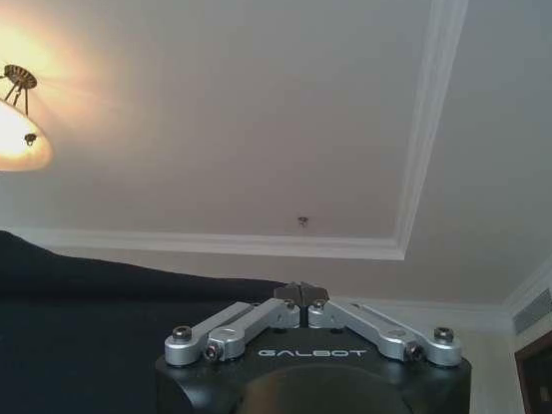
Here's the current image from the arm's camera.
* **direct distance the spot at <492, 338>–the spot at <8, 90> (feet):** 11.9
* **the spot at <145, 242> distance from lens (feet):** 8.8
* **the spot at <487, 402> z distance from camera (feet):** 10.1
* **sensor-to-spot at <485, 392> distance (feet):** 10.2
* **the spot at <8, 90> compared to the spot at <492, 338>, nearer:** spot at <8, 90>
